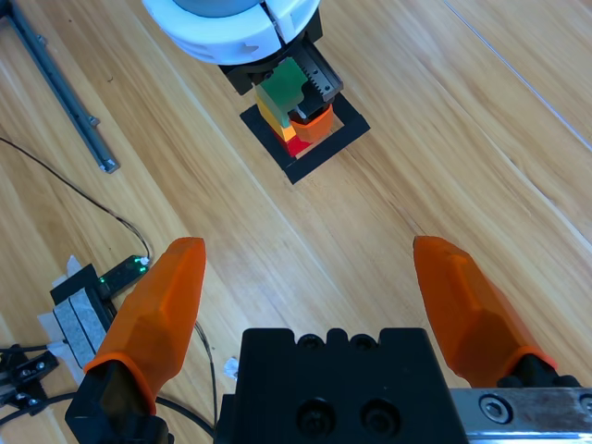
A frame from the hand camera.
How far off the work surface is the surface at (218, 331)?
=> 0.0cm
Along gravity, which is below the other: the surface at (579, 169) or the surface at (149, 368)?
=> The surface at (579, 169)
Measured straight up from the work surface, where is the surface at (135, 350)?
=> 28.1cm
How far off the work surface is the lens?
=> 36.8cm
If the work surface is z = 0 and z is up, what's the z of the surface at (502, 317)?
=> 26.3cm
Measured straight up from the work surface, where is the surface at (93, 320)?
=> 2.0cm
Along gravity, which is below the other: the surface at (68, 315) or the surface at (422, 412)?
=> The surface at (68, 315)
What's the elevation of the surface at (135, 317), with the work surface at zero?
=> 27.7cm
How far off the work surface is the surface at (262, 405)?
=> 29.7cm
